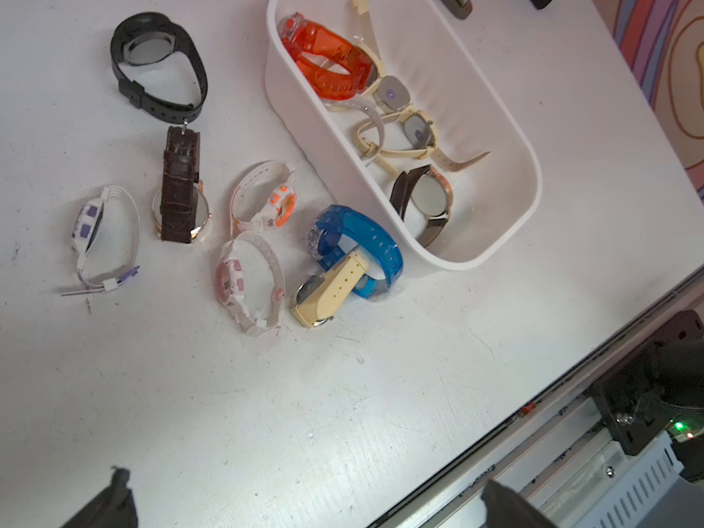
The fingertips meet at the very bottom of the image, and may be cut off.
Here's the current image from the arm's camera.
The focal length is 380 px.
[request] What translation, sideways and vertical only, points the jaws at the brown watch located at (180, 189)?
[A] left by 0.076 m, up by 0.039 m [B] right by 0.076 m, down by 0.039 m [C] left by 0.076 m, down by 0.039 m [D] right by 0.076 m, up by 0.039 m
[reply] A
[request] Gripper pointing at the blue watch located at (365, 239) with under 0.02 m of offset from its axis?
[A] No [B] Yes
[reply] A
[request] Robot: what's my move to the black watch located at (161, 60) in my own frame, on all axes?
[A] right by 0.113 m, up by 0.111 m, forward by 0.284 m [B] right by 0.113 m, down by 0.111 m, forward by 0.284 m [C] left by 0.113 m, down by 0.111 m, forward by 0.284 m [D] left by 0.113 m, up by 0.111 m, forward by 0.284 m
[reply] D
